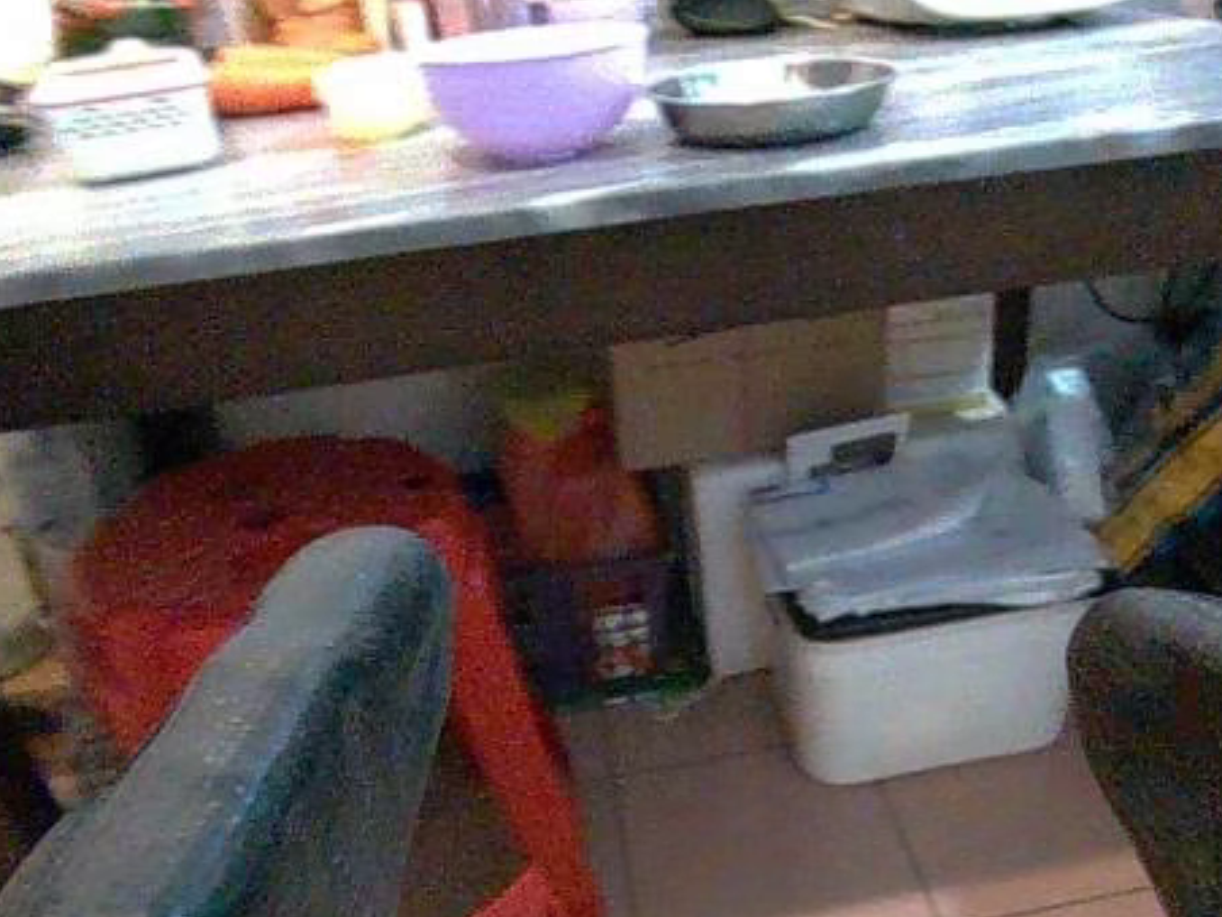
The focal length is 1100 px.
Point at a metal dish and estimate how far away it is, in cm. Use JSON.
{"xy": [763, 117], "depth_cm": 61.1}
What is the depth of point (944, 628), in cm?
106.8
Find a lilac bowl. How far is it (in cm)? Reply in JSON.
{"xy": [533, 93], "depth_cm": 60.7}
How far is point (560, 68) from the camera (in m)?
0.600
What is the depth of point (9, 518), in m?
1.120
